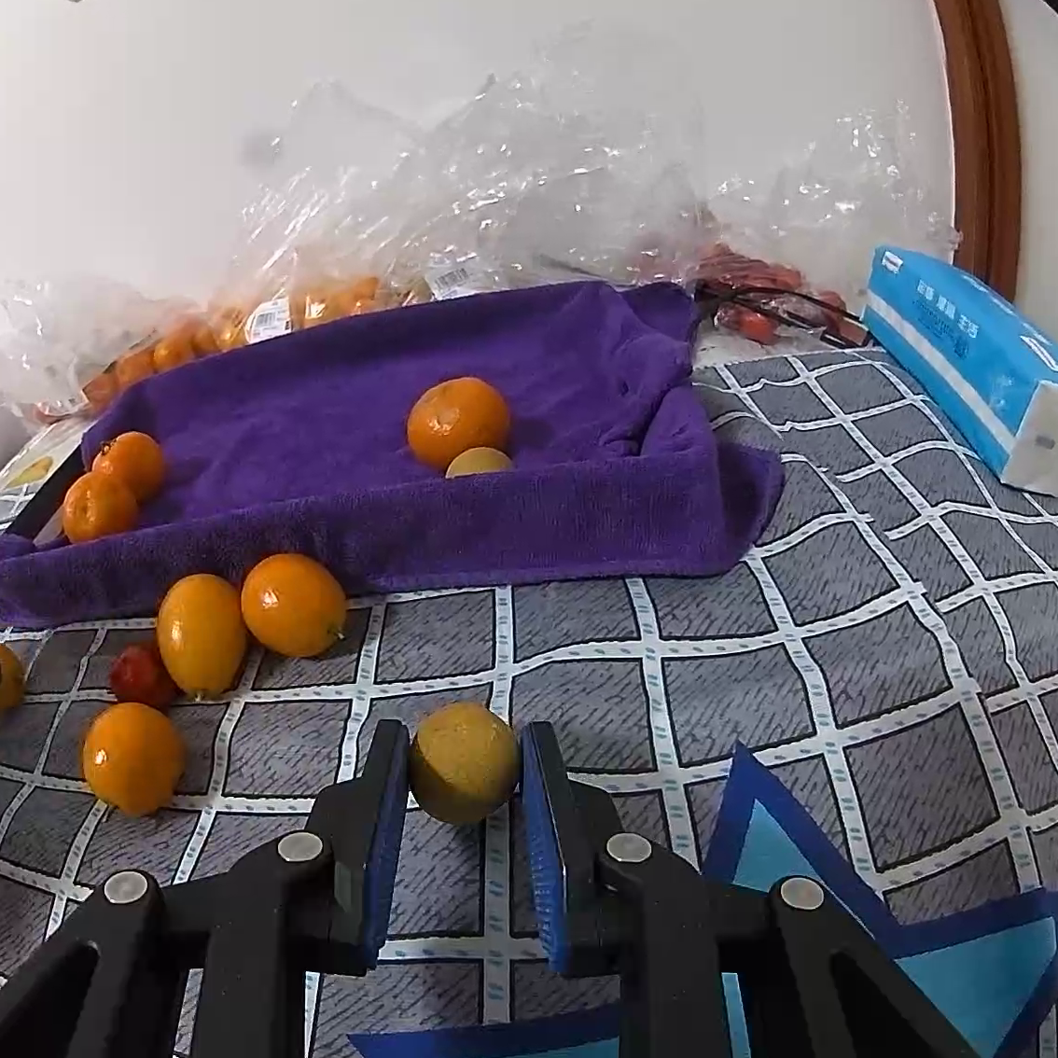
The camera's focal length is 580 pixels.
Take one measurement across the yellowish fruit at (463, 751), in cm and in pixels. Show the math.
Actual size ≈ 2.5 cm
Edge pixels: (463, 702), (463, 823)
Size in pixels = 823 − 702 = 121 px
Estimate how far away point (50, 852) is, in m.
0.133
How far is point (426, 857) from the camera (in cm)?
12.3
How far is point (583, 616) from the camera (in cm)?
16.8
